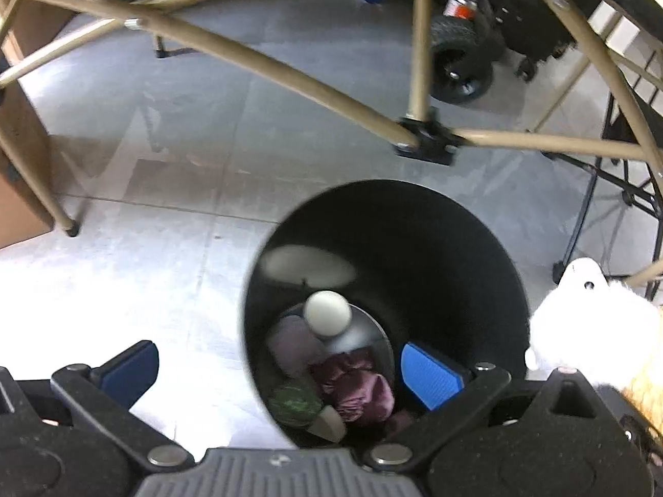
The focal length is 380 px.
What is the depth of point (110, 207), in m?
0.554
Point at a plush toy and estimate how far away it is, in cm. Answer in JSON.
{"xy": [594, 313], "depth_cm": 13.0}
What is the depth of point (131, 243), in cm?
53.3
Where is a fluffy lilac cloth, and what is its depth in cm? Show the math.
Position in the image: (293, 346)
Opposite edges: (278, 321), (308, 366)
Apparent size = √((308 − 278)² + (366 − 321)²) = 54 px
Actual size ≈ 6.3 cm
Distance from the camera = focal length × actual size ÷ apparent size = 380 × 6.3 ÷ 54 = 44.3 cm
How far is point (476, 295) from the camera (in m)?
0.304
